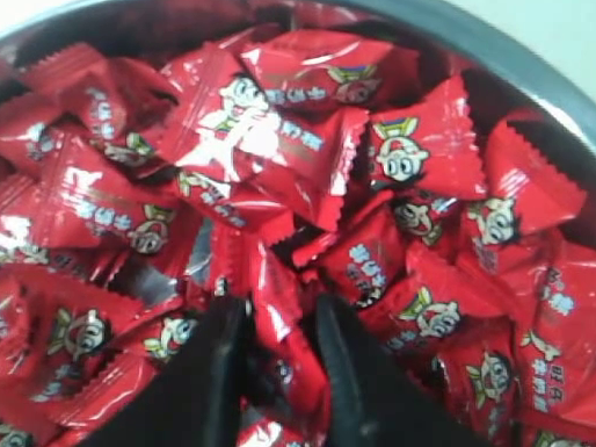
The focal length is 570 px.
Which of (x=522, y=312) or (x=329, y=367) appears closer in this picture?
(x=329, y=367)

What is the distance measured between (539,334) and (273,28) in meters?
0.10

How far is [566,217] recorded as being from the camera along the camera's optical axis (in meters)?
0.12

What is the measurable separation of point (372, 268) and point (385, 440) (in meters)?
0.07

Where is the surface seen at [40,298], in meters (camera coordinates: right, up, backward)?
(-0.062, -0.018, -0.138)

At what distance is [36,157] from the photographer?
0.14 m

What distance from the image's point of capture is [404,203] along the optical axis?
0.491ft

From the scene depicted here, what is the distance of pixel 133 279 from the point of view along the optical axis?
0.16 m

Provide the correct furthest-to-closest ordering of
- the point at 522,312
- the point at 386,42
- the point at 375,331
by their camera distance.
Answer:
1. the point at 522,312
2. the point at 386,42
3. the point at 375,331

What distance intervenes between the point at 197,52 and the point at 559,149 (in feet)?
0.29

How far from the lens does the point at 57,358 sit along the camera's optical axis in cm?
14.2

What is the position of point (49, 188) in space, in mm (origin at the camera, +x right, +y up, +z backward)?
(-64, 9, -146)

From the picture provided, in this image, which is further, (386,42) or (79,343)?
(79,343)

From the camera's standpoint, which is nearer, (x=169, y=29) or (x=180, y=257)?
(x=169, y=29)

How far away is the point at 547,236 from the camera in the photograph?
0.435 feet

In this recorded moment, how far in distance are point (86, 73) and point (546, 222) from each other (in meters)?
0.10

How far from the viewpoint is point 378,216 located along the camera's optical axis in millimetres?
142

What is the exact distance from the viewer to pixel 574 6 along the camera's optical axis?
15.3 centimetres

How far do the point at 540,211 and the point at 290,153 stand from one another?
0.06 m

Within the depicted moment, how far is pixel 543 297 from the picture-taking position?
0.14 metres

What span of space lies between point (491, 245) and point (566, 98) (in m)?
0.04

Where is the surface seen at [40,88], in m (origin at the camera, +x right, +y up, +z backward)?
(-0.063, 0.033, -0.137)

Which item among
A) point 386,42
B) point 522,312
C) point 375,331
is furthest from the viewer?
point 522,312
